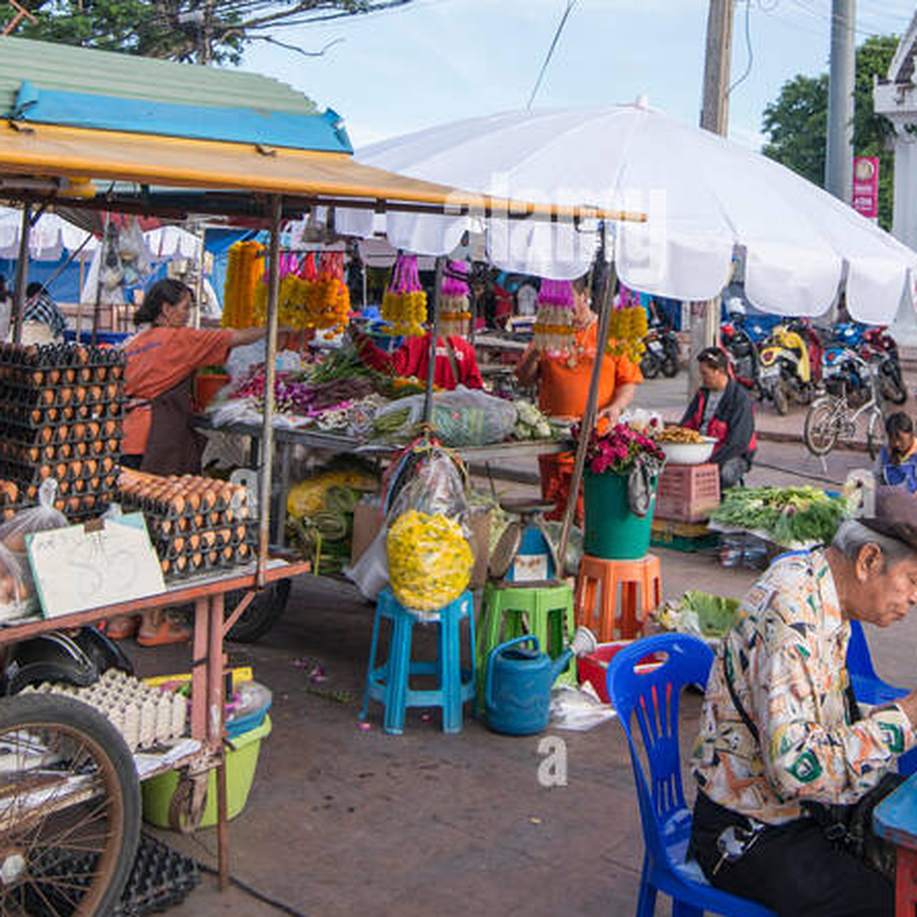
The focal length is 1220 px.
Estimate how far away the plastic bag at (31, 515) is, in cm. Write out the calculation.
Edge pixels: (58, 484), (3, 543)
Actual size ≈ 26.1 cm
Apparent size = sqrt((58 - 3)^2 + (543 - 484)^2) = 81 px
Distance from the camera = focal length * actual size / apparent size = 1220 * 26.1 / 81 = 393.1 cm
